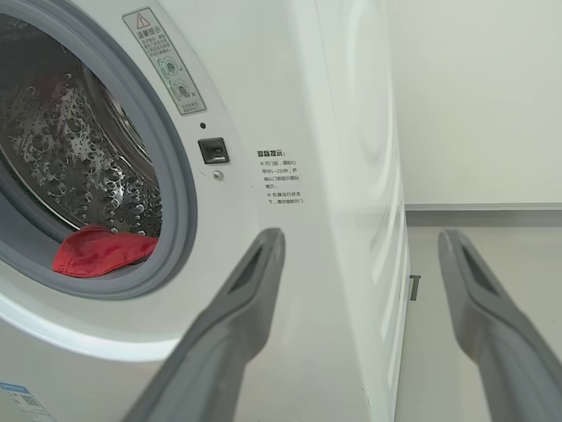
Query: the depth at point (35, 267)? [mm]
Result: roughly 472mm
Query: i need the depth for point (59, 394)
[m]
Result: roughly 0.577m
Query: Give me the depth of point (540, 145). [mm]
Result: roughly 747mm
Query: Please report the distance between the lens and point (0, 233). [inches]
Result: roughly 18.6in
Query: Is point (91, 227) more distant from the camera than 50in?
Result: no
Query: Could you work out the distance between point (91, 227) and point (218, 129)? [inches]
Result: roughly 11.7in
